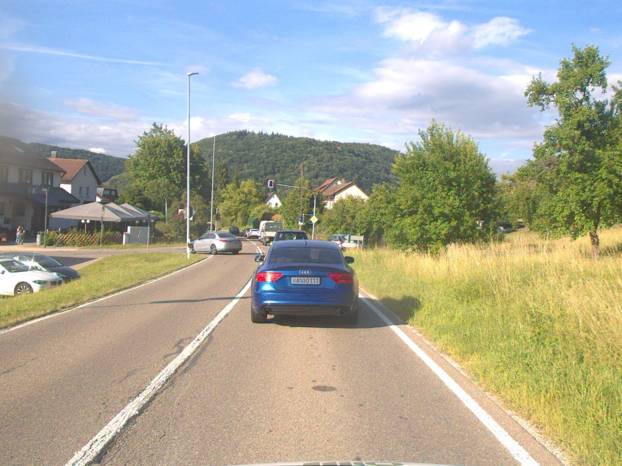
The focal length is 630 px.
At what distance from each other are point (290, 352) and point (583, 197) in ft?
64.1

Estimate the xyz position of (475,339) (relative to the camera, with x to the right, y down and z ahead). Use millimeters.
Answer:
(2176, 1349, 8273)

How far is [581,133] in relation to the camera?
83.9 ft

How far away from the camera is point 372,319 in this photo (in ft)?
37.2

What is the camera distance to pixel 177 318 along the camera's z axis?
11.1 metres

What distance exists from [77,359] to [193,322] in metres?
3.27

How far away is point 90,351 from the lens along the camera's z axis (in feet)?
25.8

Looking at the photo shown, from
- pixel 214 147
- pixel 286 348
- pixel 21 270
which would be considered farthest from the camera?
pixel 214 147

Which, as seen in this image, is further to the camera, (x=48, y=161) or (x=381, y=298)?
(x=48, y=161)

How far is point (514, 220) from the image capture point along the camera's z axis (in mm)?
77166

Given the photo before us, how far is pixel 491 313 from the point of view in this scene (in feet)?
35.9

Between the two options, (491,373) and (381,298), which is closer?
(491,373)

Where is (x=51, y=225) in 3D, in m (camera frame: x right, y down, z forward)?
(-27.22, -0.75, 66.23)

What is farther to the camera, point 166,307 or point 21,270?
point 21,270

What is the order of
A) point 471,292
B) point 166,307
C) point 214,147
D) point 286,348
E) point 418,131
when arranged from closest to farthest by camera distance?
1. point 286,348
2. point 166,307
3. point 471,292
4. point 418,131
5. point 214,147

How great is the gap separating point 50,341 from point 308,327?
3.81 metres

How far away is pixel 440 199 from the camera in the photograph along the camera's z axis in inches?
1140

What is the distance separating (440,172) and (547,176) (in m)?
4.69

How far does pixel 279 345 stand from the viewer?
8517 mm

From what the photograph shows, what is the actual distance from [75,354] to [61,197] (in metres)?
66.0

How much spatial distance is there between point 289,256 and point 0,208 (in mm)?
60081

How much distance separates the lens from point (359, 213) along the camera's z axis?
206 ft

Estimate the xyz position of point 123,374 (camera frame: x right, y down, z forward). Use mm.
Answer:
(-1999, 1436, 6715)
